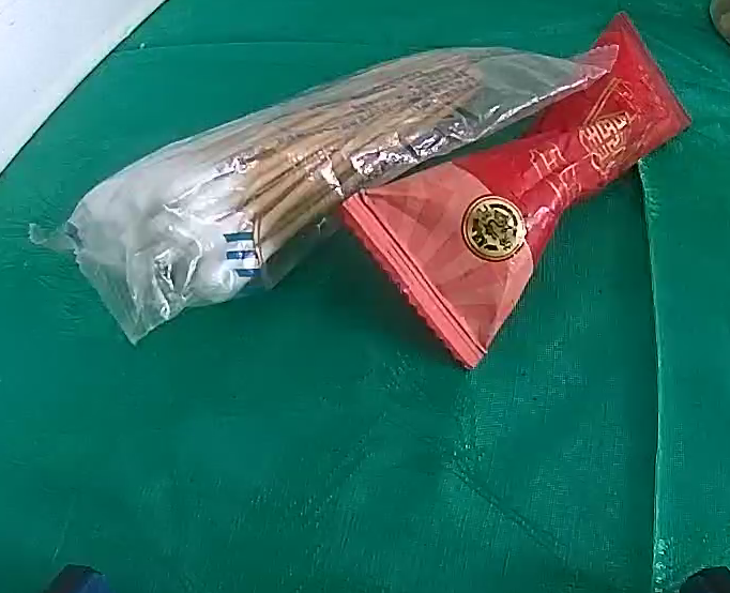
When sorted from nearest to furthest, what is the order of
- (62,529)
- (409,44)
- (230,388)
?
(62,529)
(230,388)
(409,44)

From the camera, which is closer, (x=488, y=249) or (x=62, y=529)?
(x=62, y=529)

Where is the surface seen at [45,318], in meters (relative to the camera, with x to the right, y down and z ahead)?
(-0.082, 0.004, 0.155)

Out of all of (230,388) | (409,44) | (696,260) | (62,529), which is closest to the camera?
(62,529)

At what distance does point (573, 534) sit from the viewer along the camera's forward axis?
113 millimetres

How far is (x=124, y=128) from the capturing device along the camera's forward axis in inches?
8.31

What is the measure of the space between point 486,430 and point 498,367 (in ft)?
0.053

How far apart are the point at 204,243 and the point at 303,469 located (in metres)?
0.049

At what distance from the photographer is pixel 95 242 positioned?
0.424ft

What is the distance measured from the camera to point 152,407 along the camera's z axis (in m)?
0.136

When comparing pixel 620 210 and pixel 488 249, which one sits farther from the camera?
pixel 620 210

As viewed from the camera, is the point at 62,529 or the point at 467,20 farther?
the point at 467,20

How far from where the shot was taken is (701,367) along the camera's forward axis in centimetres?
13.7

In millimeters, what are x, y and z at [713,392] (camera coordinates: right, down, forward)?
(78, 20, 133)

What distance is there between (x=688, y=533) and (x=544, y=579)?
1.24 inches

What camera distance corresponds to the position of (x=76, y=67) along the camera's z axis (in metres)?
0.236

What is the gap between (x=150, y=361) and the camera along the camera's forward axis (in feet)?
0.473

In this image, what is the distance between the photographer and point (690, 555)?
0.108m

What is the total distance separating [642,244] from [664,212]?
0.056 feet

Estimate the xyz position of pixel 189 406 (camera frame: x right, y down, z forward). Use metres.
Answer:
(-0.037, 0.023, 0.136)

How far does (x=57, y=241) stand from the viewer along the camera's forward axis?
17.3 cm

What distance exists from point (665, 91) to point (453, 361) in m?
0.127

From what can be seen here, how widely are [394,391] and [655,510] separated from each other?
59mm
